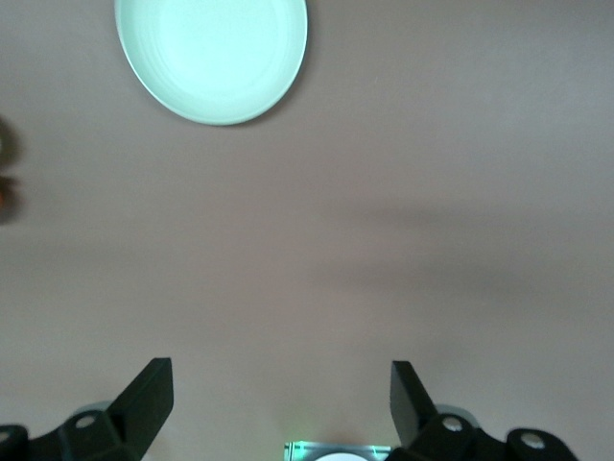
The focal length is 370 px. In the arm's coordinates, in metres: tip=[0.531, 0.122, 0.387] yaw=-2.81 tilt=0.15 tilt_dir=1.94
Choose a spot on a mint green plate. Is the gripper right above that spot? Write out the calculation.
Mint green plate: at (212, 54)
Spot straight below the gripper: (297, 203)
Offset right in the picture ≈ -0.106 m
Offset up in the picture ≈ 0.196 m
Picture right, in the arm's axes = (cos(yaw), sin(yaw)) = (cos(-2.81), sin(-2.81)) = (-0.946, -0.326)
Picture up, in the arm's axes = (-sin(yaw), cos(yaw)) = (0.326, -0.946)
Move = offset right × picture right + offset up × picture up = -0.106 × (-0.946, -0.326) + 0.196 × (0.326, -0.946) = (0.164, -0.151) m
New position = tip + move = (0.531, 0.122) + (0.164, -0.151) = (0.695, -0.029) m
Length of the move = √(0.164² + (-0.151)²) = 0.223 m
Lined up (within 0.02 m)? 0.223 ≥ 0.02, so no
